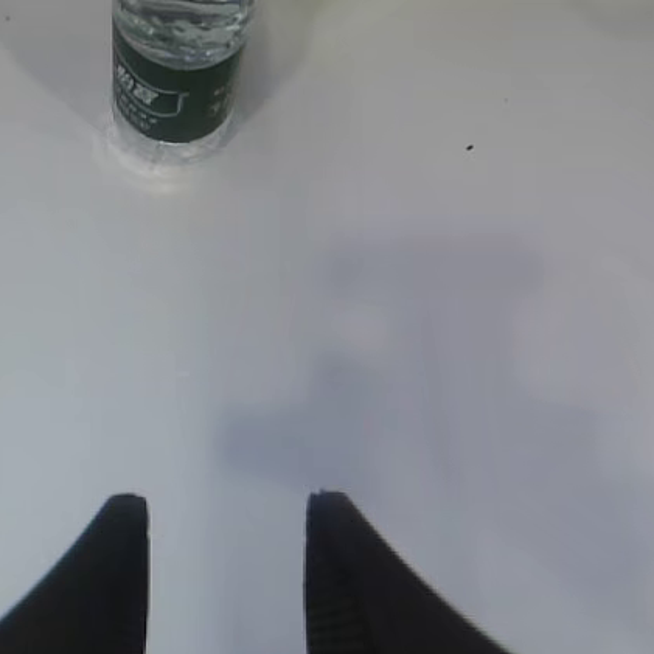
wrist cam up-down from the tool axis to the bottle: up 7.5 cm
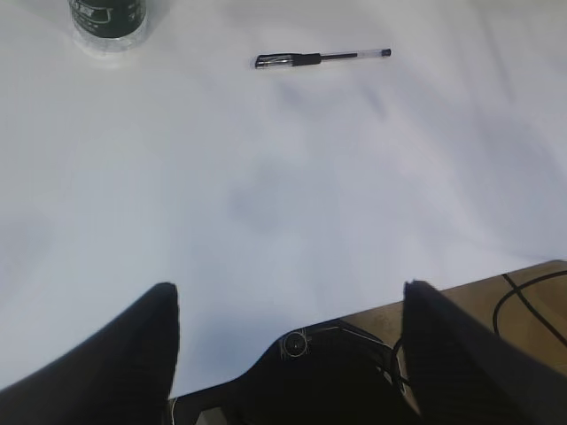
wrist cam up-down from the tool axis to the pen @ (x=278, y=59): up 4.6 cm
